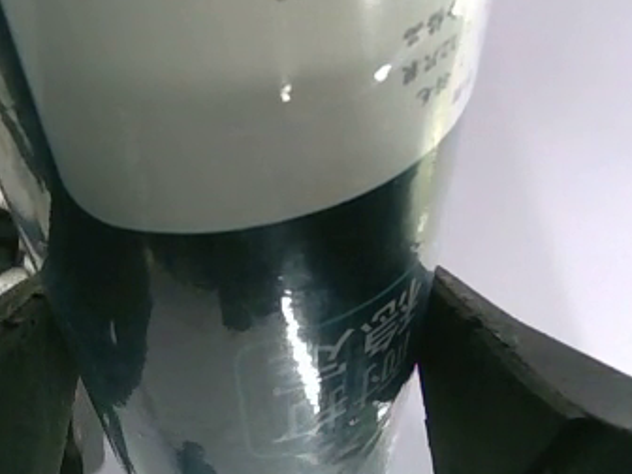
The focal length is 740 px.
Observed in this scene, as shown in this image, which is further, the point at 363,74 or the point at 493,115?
the point at 493,115

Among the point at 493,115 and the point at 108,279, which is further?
the point at 493,115

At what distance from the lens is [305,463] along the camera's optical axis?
0.396 feet

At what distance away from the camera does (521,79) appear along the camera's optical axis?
2.351 feet

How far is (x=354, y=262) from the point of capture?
92mm

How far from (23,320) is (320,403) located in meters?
0.045

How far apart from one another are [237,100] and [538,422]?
0.161 ft

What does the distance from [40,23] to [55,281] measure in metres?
0.044

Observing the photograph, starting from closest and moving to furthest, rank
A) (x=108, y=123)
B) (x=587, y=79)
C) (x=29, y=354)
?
(x=108, y=123)
(x=29, y=354)
(x=587, y=79)

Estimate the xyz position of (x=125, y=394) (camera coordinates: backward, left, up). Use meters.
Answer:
(-0.109, 0.029, -0.023)

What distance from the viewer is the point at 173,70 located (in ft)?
0.214

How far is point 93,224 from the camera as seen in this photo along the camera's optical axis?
8.2 cm

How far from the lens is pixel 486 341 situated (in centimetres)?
10.5

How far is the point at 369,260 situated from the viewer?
0.307ft

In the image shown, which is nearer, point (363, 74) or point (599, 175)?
point (363, 74)

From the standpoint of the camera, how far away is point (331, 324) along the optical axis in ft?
0.321

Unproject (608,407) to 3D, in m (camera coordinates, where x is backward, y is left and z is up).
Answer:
(-0.081, -0.031, -0.018)

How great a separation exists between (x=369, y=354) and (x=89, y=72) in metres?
0.060

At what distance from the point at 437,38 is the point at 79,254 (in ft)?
0.159

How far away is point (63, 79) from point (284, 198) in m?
0.026

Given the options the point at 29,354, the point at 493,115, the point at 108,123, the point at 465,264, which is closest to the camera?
the point at 108,123

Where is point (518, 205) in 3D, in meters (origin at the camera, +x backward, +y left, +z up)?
(-0.794, -0.212, 0.034)

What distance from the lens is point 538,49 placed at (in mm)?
696
